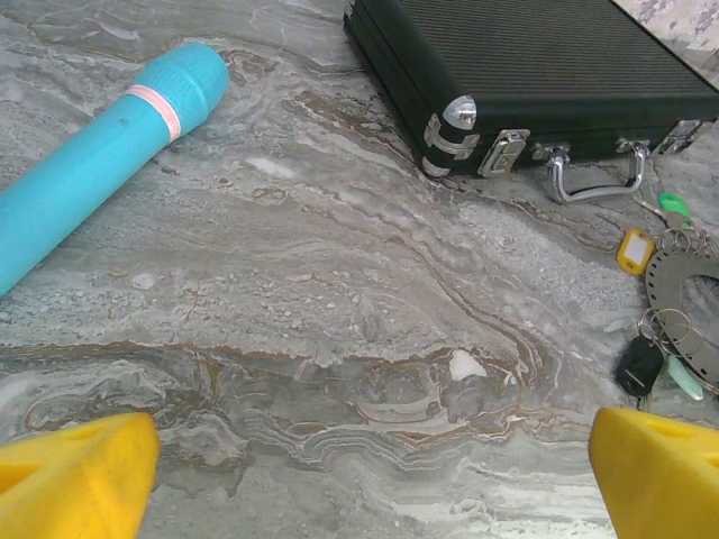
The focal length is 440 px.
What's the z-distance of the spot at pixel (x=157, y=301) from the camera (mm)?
226

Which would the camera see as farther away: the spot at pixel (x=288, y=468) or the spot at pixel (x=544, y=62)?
spot at pixel (x=544, y=62)

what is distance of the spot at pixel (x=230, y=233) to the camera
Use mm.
261

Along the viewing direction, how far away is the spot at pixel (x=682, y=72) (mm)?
395

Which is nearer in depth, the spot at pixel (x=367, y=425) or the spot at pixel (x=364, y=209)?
spot at pixel (x=367, y=425)

